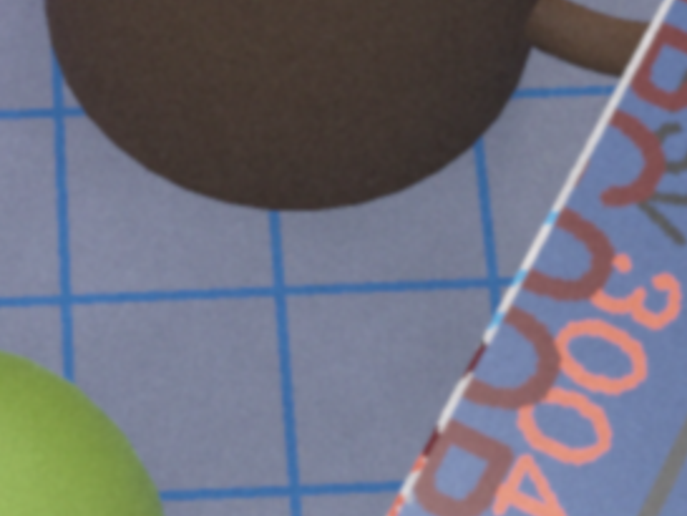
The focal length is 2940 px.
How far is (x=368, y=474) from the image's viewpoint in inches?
19.29

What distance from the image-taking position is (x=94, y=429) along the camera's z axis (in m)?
0.432

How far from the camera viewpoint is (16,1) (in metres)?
0.526

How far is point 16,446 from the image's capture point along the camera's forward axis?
1.376 ft

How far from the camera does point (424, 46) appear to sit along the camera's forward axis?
468 millimetres

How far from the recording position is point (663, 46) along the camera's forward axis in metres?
0.300
